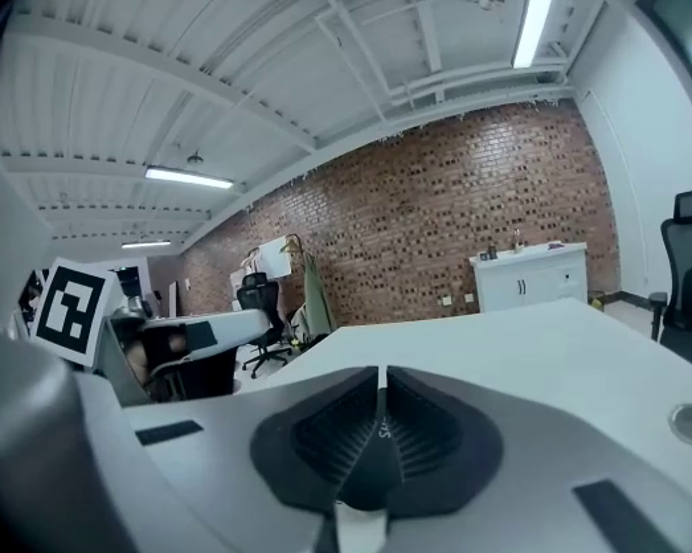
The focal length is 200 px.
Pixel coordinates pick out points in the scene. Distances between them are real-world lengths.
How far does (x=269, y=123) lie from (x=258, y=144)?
632 millimetres

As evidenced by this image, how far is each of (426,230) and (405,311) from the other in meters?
0.941

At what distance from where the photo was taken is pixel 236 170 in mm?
2761

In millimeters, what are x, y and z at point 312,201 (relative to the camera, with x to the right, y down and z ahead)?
(-461, -1000, 2610)

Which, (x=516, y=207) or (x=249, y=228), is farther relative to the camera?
(x=249, y=228)

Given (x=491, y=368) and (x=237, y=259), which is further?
(x=237, y=259)

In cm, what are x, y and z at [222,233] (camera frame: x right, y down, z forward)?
(-249.8, -83.9, 376.8)

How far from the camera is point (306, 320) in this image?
2.230m

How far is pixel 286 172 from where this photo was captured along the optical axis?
8.996 feet

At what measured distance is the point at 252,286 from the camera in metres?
2.092

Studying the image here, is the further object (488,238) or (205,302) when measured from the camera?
(205,302)

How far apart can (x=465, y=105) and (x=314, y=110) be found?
65.90 inches

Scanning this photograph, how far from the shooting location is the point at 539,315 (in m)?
0.354

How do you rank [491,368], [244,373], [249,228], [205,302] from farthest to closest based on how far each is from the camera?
[205,302]
[249,228]
[244,373]
[491,368]

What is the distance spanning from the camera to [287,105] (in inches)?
69.25

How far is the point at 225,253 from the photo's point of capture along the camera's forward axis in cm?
378.0

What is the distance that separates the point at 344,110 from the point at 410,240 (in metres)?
1.748

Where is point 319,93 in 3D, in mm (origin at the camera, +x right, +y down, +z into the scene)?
(-347, -1901, 1658)

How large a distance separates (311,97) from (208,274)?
419.2 cm

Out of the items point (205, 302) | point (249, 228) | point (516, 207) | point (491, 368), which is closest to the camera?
point (491, 368)

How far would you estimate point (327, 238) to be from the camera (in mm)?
2570

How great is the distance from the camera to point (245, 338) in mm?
159

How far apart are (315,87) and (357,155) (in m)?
0.906
